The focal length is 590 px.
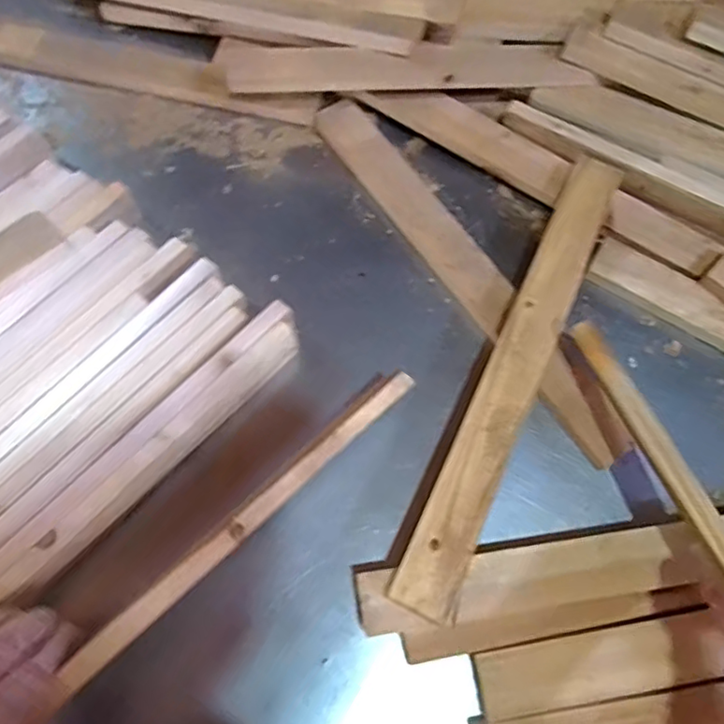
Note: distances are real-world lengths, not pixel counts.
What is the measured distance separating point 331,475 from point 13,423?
28.5 cm

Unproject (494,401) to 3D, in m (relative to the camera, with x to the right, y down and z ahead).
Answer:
(0.120, 0.036, 0.533)

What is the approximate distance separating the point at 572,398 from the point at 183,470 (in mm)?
381

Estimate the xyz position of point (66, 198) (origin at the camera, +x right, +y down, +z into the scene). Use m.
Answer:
(-0.302, -0.167, 0.603)

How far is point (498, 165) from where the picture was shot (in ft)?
2.268

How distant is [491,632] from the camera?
0.486 m

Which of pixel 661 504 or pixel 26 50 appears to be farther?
pixel 26 50

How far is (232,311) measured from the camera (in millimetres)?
562

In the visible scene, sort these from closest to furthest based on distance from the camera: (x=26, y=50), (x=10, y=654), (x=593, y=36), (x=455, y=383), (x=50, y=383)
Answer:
(x=10, y=654)
(x=50, y=383)
(x=455, y=383)
(x=593, y=36)
(x=26, y=50)

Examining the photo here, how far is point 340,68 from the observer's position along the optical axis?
66.3cm

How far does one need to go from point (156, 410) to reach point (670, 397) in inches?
19.76

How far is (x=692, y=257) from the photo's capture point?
0.635 meters

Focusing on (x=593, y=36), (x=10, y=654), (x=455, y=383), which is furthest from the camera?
(x=593, y=36)

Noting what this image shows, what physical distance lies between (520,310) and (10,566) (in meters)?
0.494

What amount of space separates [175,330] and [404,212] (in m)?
0.270

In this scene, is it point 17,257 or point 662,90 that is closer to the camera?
point 17,257

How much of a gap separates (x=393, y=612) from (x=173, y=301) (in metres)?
0.343

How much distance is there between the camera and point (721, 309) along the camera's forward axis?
0.623 metres

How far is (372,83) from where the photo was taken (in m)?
0.669

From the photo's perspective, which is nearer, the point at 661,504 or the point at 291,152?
the point at 661,504

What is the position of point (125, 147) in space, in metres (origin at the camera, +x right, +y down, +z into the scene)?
(-0.274, -0.249, 0.684)

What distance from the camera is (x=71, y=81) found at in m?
0.719

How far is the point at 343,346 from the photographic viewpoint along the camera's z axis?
0.618 metres
